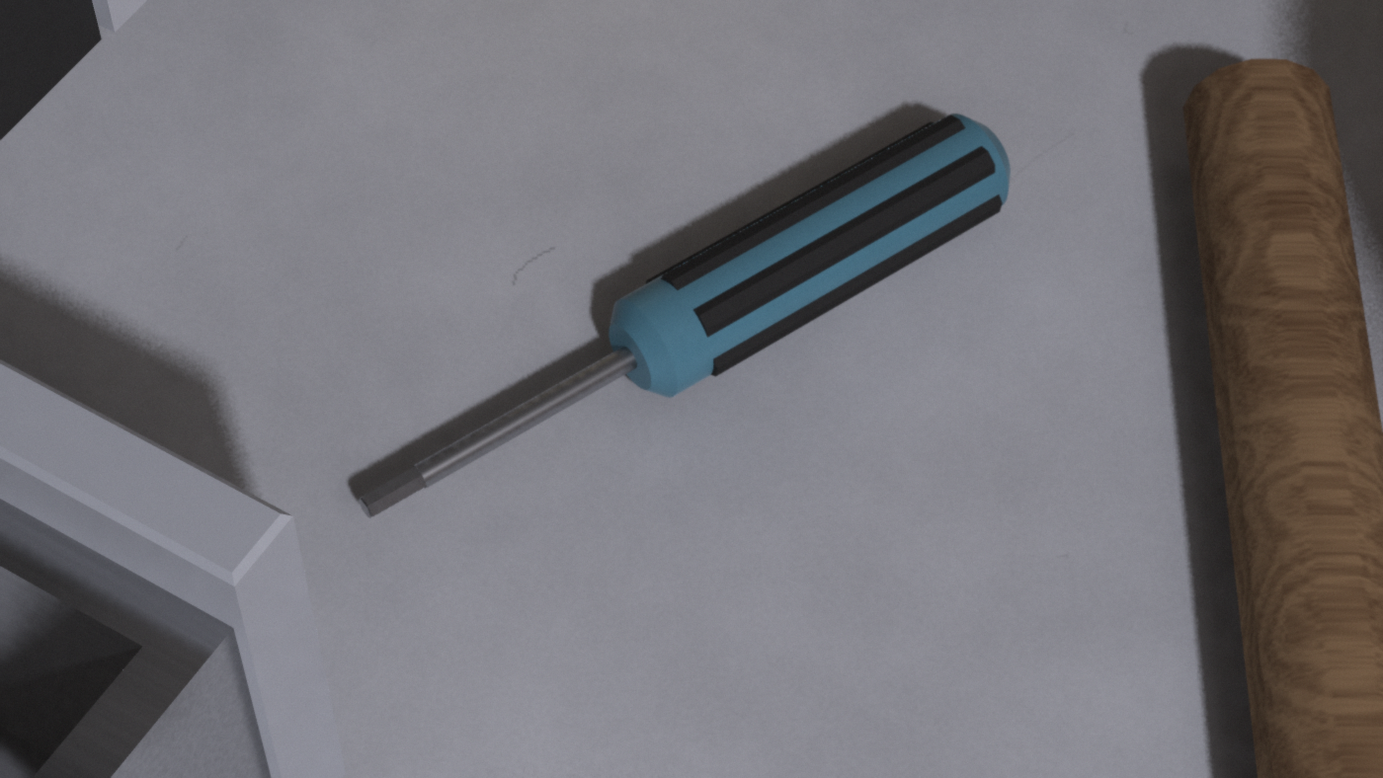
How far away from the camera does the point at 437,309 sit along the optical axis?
0.458m

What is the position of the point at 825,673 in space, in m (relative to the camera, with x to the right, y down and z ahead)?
(0.020, 0.043, 0.417)

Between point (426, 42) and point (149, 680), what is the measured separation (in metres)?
0.183

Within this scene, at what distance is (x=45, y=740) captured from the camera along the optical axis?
39.1cm

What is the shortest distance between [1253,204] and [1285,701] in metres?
0.089

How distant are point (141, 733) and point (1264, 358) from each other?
0.603 ft

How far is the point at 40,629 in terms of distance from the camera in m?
0.358

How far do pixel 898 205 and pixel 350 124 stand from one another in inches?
3.95

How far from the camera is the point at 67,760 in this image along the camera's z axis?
1.092 feet

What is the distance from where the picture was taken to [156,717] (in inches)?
13.25

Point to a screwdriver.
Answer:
(767, 278)

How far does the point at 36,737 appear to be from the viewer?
1.286ft

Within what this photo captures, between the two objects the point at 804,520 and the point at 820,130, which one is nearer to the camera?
the point at 804,520

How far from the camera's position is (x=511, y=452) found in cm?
44.1

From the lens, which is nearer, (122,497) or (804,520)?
(122,497)

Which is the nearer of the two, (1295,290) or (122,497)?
(122,497)

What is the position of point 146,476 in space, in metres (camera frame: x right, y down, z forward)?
(-0.068, 0.011, 0.342)

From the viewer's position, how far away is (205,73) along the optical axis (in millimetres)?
489
